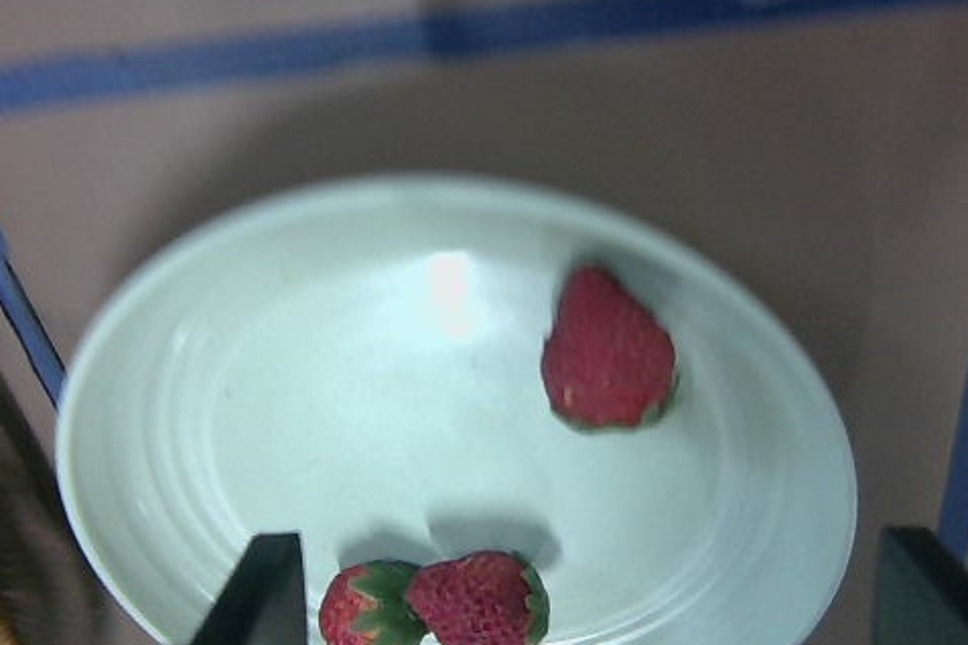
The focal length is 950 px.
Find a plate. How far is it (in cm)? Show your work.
Position in the image: (315, 368)
Edges: (64, 400), (853, 531)
Apparent size = √((853 - 64)² + (531 - 400)²) = 800 px
Actual size ≈ 18.7 cm
Depth = focal length · actual size / apparent size = 950 · 18.7 / 800 = 22.2 cm
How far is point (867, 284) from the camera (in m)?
0.216
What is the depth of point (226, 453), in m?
0.247
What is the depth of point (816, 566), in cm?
24.3
